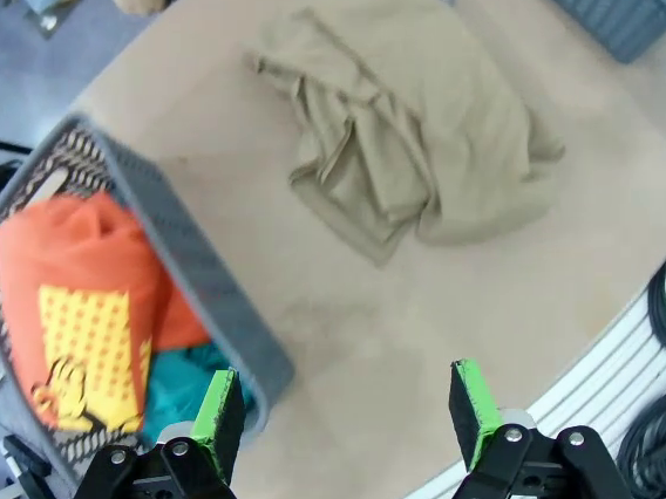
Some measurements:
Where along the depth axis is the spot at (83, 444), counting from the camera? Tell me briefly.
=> That's 33.2 centimetres.
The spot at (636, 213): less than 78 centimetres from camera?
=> Yes.
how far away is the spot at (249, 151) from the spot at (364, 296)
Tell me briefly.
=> Just about 18.2 centimetres.
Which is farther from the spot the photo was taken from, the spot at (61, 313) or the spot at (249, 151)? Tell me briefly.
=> The spot at (249, 151) is the farther one.
